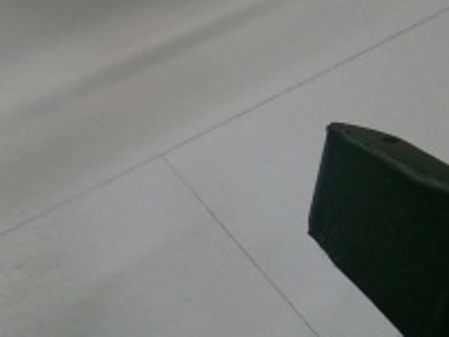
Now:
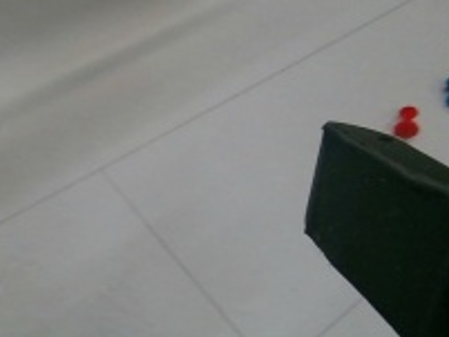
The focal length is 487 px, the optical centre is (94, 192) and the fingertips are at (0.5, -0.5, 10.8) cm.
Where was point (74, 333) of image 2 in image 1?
[136, 321]
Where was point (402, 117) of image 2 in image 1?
out of view
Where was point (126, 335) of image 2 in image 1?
[190, 325]
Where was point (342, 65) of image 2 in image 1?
[416, 54]
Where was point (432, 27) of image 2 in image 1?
out of view
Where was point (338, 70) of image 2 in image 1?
[411, 59]
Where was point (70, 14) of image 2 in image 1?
[125, 1]
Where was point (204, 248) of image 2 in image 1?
[272, 238]
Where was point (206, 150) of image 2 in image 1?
[271, 138]
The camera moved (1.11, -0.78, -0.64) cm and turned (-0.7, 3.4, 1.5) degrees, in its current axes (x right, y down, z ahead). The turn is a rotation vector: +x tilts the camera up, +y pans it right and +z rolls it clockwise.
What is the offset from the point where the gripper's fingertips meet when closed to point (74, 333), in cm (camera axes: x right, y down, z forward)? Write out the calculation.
Match in image 1: (136, 321)
Lens distortion: small
Without the rotation = (136, 321) rotated by (0.7, -3.4, -1.5) degrees = (110, 313)
Parallax in x = 110 − 74 = 36 px
Pixels from centre = 110 − 94 = 16 px
Depth = (focal length × move right − pixels from centre × move ahead) / parallax = (487 × 1.11 − 16 × (-0.64)) / 36 = (540.57 − (-10.24)) / 36 = 550.81 / 36 = 15.3 cm
Right of the camera = (x − centre x) × depth / focal length = (74 − 94) × 15.3 / 487 = -0.6 cm
Down from the camera = (y − centre y) × depth / focal length = (333 − 192) × 15.3 / 487 = 4.4 cm
Offset = (right, down, depth) − fingertips = (-0.6, 4.4, 15.3) − (0.5, -0.5, 10.8) = (-1.1, 4.9, 4.5) cm
Would the fingertips close on that exact spot? no
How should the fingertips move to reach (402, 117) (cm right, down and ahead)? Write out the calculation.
Match in image 1: out of view, so can't triangulate
Depth by eye ≈ 20.9 cm
Right of the camera ≈ 13.4 cm
Down from the camera ≈ -3.2 cm
Offset = (right, down, depth) − fingertips = (13.4, -3.2, 20.9) − (0.5, -0.5, 10.8) = (12.9, -2.7, 10.1) cm
Would the fingertips close on that exact spot? no
